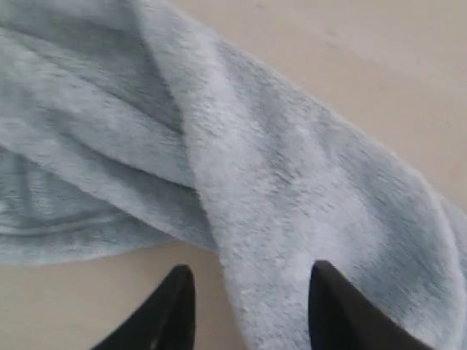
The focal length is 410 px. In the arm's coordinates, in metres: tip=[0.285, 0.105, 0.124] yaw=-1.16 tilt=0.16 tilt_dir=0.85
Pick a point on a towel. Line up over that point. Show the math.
Towel: pixel (302, 202)
Spot straight below the gripper: (259, 215)
Gap right in the picture ≈ 0.021 m
Gap up in the picture ≈ 0.006 m
Picture right, in the arm's axes = (cos(yaw), sin(yaw)) = (cos(-1.16), sin(-1.16)) = (0.399, -0.917)
Picture up, in the arm's axes = (-sin(yaw), cos(yaw)) = (0.917, 0.399)
Move = gap right × picture right + gap up × picture up = 0.021 × (0.399, -0.917) + 0.006 × (0.917, 0.399) = (0.014, -0.017) m
New position = tip + move = (0.285, 0.105) + (0.014, -0.017) = (0.299, 0.088) m
Length of the move = √(0.014² + (-0.017)²) = 0.022 m
Lined up before moving (within 0.02 m)? 0.022 ≥ 0.02, so no
